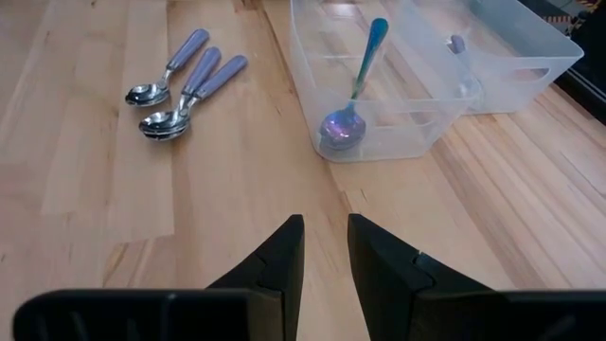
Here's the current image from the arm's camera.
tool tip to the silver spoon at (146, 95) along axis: 21cm.
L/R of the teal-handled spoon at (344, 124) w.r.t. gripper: Right.
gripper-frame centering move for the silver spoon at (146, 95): Left: 16cm and up: 2cm.
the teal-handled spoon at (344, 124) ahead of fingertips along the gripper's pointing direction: 16cm.
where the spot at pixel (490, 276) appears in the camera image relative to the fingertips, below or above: Below.
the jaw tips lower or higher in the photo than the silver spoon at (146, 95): Lower.
